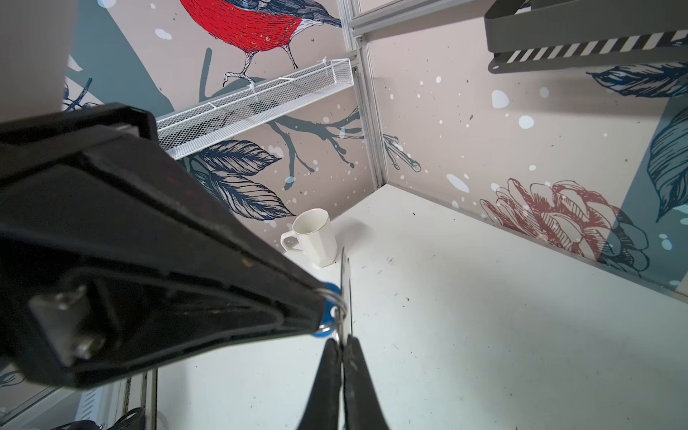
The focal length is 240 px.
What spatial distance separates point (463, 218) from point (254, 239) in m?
0.590

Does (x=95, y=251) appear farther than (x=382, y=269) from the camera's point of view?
No

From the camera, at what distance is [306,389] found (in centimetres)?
37.8

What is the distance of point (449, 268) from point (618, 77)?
1.164 feet

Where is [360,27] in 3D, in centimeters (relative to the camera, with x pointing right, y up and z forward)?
(4.2, 41.6, 58.3)

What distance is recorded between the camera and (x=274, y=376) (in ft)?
1.331

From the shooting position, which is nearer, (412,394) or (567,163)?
(412,394)

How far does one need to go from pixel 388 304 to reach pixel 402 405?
150 millimetres

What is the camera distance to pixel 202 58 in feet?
1.593

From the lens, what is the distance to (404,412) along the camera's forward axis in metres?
0.325

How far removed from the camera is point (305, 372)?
39.8cm

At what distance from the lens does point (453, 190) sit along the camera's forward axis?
2.069 feet

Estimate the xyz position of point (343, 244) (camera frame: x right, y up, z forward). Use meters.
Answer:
(0.001, -0.080, 0.613)

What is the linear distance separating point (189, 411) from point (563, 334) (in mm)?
590

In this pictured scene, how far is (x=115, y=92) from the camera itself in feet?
1.413

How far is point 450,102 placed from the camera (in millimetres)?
531

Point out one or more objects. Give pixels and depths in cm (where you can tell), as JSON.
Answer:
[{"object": "blue tag", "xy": [329, 311]}, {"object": "white mug", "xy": [314, 238], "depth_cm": 50.8}]

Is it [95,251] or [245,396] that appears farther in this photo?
[245,396]
